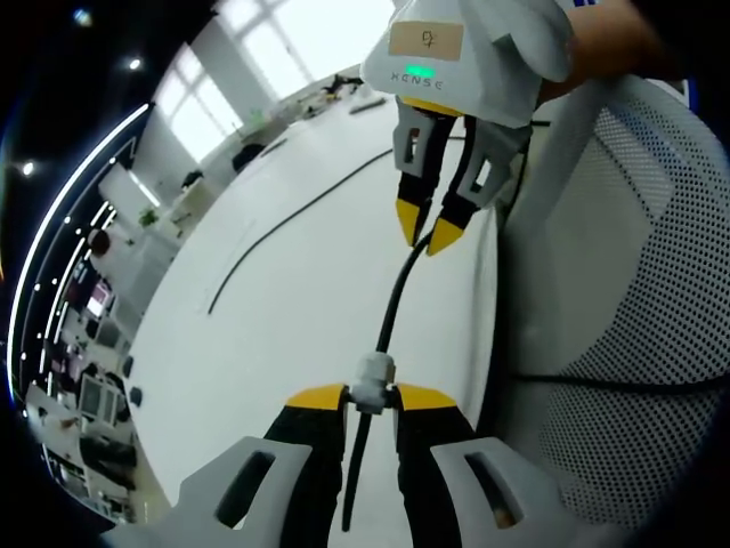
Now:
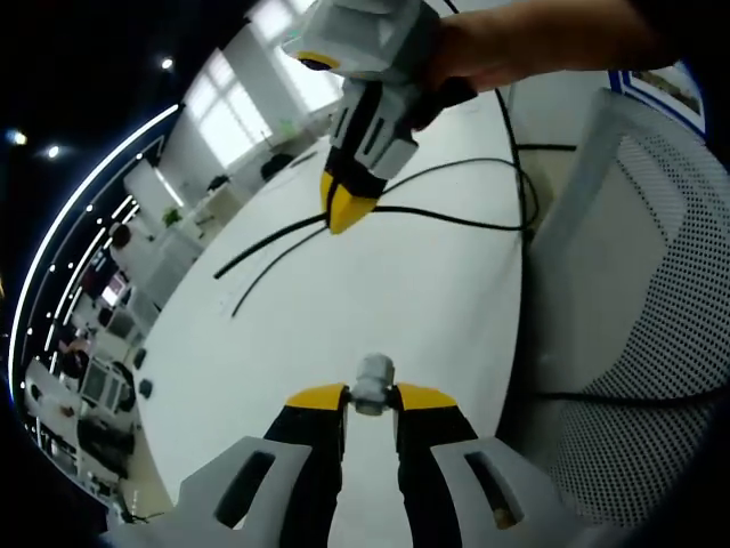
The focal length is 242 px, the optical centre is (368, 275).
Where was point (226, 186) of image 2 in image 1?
[200, 181]
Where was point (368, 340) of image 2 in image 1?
[343, 329]
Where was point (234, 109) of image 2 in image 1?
[204, 103]
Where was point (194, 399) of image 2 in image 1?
[182, 402]
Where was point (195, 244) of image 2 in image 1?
[172, 244]
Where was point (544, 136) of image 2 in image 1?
hidden
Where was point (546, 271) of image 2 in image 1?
[524, 248]
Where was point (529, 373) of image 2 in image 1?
[511, 356]
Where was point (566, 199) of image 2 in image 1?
[542, 174]
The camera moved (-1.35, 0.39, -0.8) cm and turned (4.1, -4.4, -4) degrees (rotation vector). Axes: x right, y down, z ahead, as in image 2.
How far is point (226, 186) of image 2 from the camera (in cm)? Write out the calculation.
Match in image 1: (200, 181)
Lens distortion: too large to triangulate
Estimated depth ≈ 266.0 cm
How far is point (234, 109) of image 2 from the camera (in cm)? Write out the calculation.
Match in image 1: (204, 103)
Lens distortion: too large to triangulate
Estimated depth ≈ 227.9 cm
